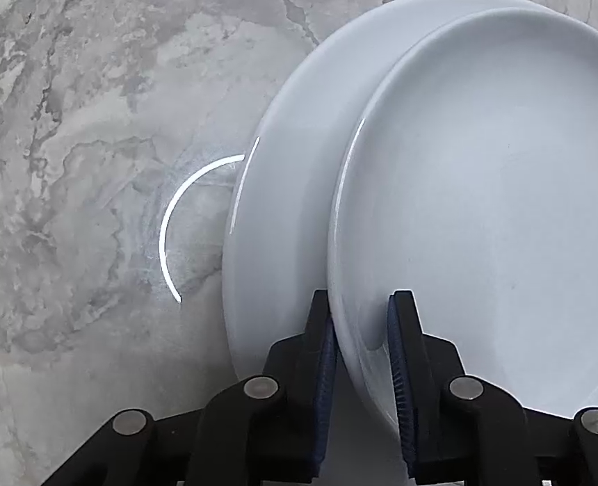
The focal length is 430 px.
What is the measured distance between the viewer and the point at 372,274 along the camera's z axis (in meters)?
0.129

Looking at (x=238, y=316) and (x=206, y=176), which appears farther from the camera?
(x=206, y=176)

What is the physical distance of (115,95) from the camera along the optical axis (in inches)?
5.62

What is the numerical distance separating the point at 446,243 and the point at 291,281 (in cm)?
5.3

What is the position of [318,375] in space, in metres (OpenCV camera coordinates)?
(0.003, 0.028, 0.087)

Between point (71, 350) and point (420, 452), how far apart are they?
0.396 ft

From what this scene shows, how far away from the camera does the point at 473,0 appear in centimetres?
13.7

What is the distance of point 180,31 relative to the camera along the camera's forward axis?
0.485 ft

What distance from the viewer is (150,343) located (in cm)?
13.7

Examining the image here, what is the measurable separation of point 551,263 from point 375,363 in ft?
0.268

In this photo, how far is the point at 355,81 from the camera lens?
0.128m

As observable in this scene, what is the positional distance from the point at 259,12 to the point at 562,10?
0.161 meters

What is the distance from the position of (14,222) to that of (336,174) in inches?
4.66

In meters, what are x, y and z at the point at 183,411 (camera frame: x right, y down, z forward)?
(-0.040, 0.058, 0.136)

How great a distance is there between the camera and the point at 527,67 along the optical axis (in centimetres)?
13.5

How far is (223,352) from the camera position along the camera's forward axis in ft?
0.459

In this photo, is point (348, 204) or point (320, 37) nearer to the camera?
point (348, 204)

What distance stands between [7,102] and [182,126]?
0.255 ft

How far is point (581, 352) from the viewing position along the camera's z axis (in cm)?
14.6

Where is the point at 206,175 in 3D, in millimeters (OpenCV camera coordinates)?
(-32, -23, 145)

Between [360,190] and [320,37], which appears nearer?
[360,190]
